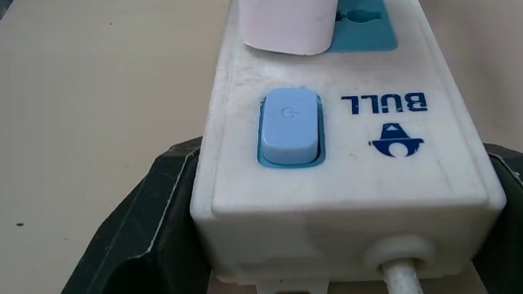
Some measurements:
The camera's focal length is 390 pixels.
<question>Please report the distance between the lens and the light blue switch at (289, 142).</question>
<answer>7.1 centimetres</answer>
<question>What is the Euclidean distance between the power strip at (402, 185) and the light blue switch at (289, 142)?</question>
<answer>2.1 centimetres</answer>
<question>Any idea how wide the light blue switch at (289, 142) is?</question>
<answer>1.1 centimetres</answer>
